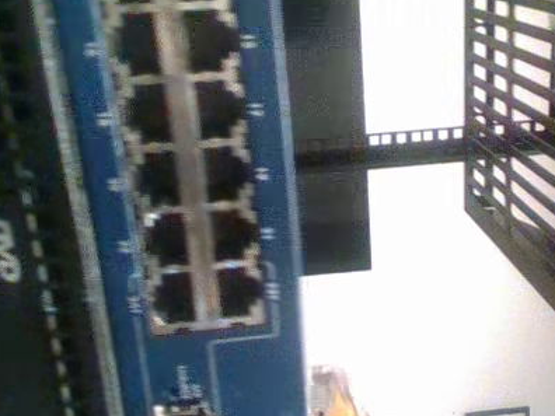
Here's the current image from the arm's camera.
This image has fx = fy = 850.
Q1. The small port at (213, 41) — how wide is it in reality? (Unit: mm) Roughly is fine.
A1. 10 mm.

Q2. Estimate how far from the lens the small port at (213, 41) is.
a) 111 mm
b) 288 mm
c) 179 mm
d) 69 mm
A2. c) 179 mm

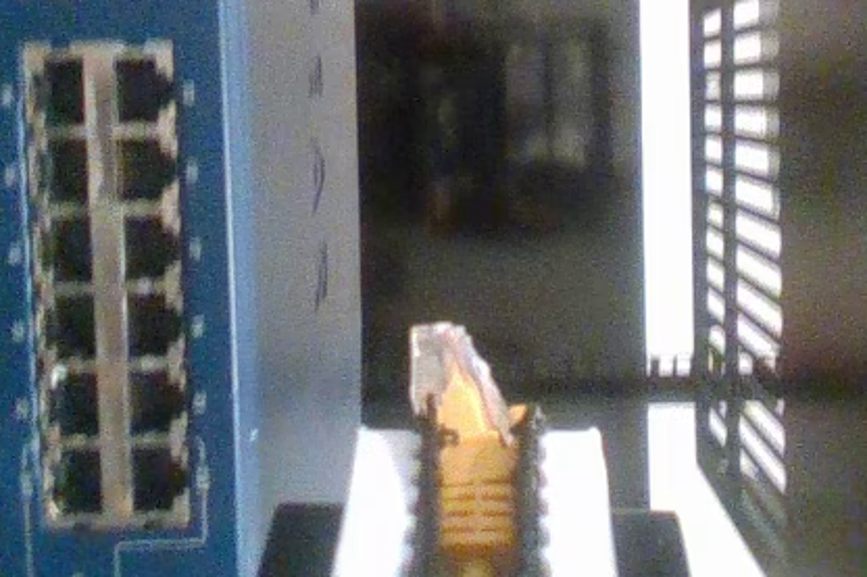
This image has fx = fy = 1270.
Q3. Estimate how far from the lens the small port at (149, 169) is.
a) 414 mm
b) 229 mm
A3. b) 229 mm

